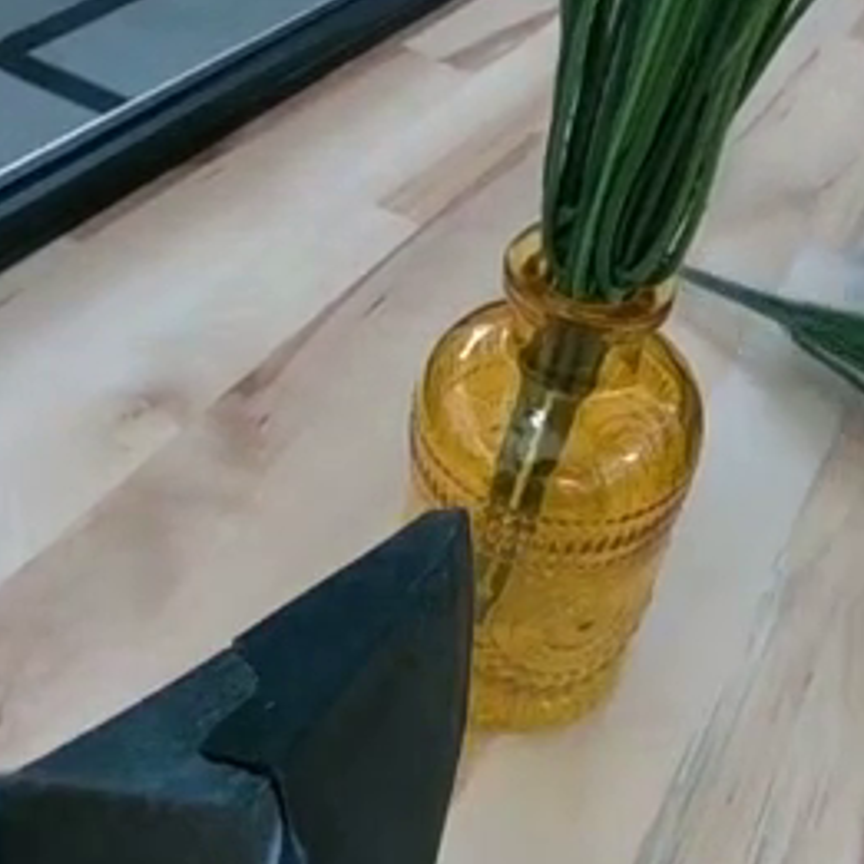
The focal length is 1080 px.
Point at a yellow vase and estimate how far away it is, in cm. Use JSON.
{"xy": [561, 412], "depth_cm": 21.7}
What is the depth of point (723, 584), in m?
0.32
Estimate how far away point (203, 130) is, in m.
0.43
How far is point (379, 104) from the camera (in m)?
0.48
